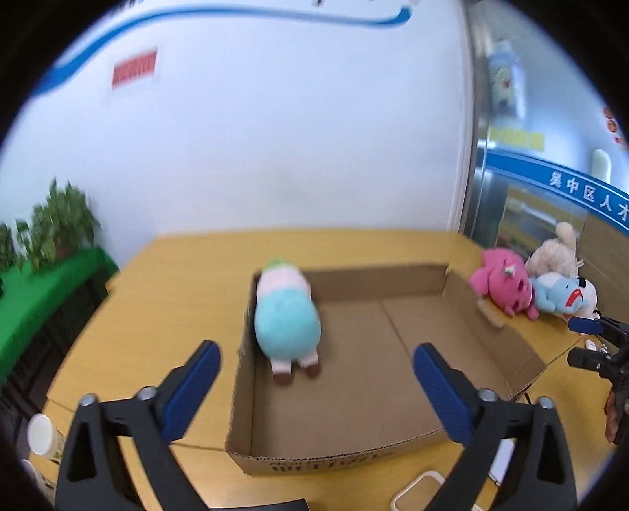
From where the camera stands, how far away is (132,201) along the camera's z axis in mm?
714

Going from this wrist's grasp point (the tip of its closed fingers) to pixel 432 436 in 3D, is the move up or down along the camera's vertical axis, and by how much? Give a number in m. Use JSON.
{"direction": "down", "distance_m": 0.137}

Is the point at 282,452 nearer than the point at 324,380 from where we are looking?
Yes

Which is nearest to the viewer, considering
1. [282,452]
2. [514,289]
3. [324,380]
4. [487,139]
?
[282,452]

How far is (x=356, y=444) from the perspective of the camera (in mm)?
229

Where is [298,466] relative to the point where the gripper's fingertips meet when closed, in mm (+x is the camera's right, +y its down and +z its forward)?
(-16, 151, 42)

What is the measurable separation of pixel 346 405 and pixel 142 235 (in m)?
0.96

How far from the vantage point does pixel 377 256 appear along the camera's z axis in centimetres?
68.9

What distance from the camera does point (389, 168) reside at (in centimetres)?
81.6

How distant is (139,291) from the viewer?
1.576ft

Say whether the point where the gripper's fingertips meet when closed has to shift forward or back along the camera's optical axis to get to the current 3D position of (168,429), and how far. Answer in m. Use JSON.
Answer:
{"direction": "back", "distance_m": 0.076}

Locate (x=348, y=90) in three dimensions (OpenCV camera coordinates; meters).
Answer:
(0.112, -0.624, 0.656)

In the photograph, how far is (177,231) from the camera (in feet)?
2.66

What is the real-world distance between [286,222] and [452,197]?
0.72 meters

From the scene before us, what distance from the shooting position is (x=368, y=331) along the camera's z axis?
0.41 m

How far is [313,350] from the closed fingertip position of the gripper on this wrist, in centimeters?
21.1

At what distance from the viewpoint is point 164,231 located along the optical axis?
80.1 cm

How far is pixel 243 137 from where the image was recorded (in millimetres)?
695

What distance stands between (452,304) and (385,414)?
0.32 meters

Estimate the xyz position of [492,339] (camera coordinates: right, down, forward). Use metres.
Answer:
(0.318, 0.123, 0.338)

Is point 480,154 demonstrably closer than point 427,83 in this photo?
No

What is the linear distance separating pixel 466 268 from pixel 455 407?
720 millimetres

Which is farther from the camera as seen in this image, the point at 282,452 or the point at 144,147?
the point at 144,147

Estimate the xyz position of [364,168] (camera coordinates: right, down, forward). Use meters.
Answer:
(0.173, -0.371, 0.807)

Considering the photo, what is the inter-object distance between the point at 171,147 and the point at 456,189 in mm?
1152

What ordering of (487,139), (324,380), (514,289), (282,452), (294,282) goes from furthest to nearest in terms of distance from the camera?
(487,139), (514,289), (294,282), (324,380), (282,452)

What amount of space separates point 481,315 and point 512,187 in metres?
0.69
